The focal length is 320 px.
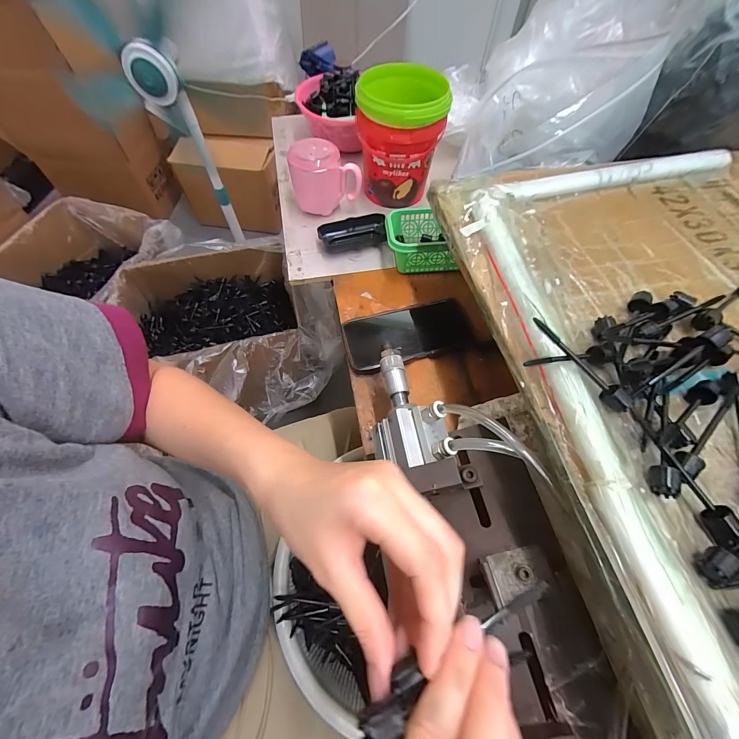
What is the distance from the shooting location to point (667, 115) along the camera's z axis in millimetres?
396

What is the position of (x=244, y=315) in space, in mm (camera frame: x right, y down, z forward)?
(-341, -147, 881)

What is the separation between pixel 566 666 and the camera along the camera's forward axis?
9.02 inches

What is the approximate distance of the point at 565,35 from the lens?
472 mm

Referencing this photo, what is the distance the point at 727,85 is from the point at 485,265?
14.00 inches

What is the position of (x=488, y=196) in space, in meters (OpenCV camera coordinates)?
(0.124, -0.181, 0.336)

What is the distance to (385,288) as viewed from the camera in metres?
0.472

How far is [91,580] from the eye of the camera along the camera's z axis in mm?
175

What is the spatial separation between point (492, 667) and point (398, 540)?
0.217 feet

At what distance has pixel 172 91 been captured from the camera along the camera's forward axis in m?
0.750

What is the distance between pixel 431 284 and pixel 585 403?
303 mm

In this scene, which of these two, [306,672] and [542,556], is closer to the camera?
[542,556]

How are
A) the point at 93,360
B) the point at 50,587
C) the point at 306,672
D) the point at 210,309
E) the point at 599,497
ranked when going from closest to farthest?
the point at 50,587 < the point at 599,497 < the point at 93,360 < the point at 306,672 < the point at 210,309

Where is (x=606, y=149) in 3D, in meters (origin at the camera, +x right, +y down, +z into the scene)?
(0.297, -0.275, 0.403)

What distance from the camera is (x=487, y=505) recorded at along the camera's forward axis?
28.4 cm

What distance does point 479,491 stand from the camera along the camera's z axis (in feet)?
0.948

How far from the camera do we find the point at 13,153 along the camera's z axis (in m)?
1.540

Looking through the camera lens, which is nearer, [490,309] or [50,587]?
[50,587]

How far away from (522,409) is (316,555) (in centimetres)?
24.9

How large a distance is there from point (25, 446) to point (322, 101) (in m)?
0.681

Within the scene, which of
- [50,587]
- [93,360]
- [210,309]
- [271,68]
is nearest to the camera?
[50,587]

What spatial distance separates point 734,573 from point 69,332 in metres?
0.429

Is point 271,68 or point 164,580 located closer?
point 164,580
